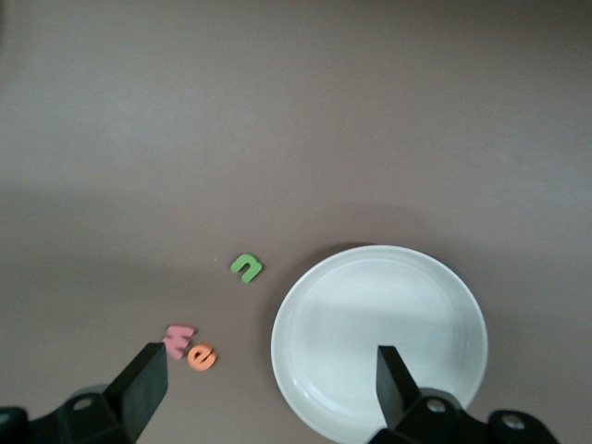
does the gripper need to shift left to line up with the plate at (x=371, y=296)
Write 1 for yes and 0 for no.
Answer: 0
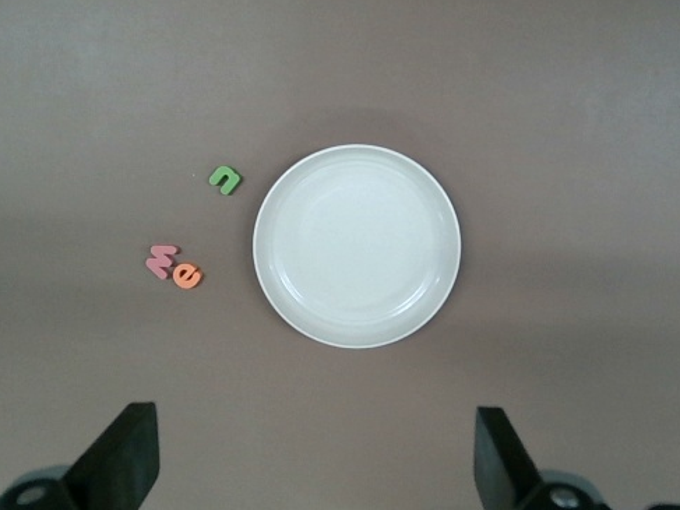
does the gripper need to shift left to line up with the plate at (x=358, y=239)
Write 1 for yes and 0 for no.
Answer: 0
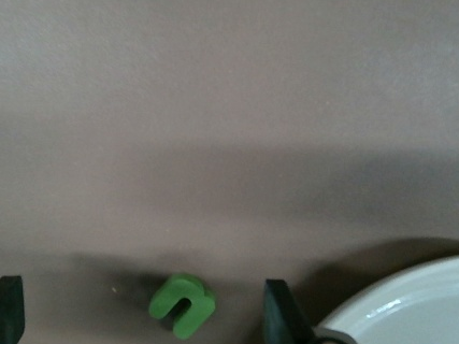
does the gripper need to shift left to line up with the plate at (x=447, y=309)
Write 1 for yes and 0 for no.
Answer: 0
